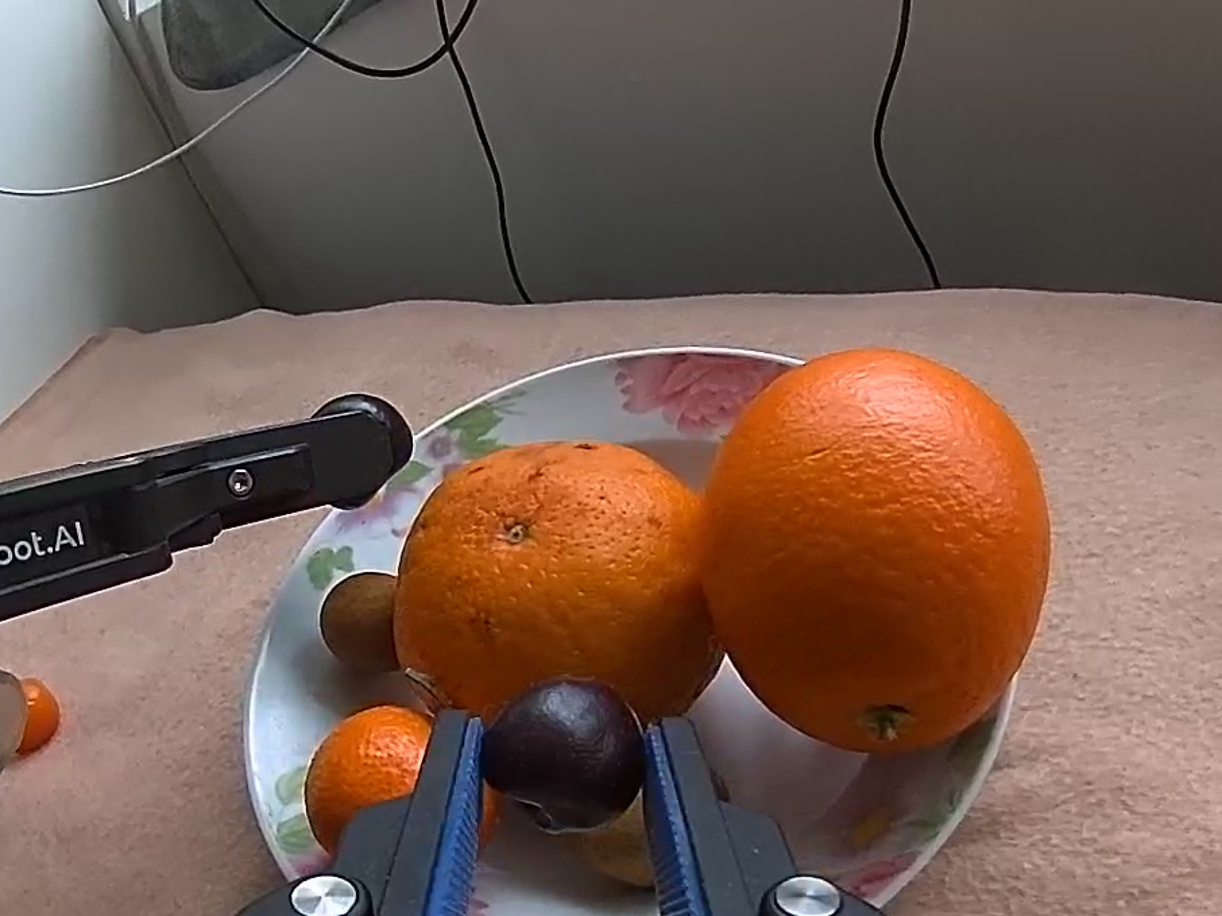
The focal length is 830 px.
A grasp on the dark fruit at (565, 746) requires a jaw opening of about 2.3 cm.
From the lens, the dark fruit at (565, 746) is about 11.4 cm away.
